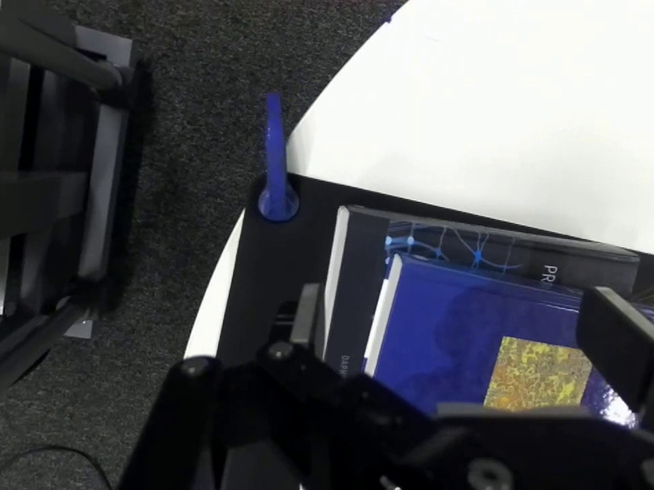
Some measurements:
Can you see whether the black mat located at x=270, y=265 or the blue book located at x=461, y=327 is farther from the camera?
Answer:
The black mat.
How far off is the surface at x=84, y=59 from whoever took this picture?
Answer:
76.2 centimetres.
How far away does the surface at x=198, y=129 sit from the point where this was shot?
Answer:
103.4 centimetres.
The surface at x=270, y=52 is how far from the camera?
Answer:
102.0 centimetres.
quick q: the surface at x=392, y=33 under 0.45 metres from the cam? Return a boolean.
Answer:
True
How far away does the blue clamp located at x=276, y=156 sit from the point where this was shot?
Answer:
32.0 centimetres.
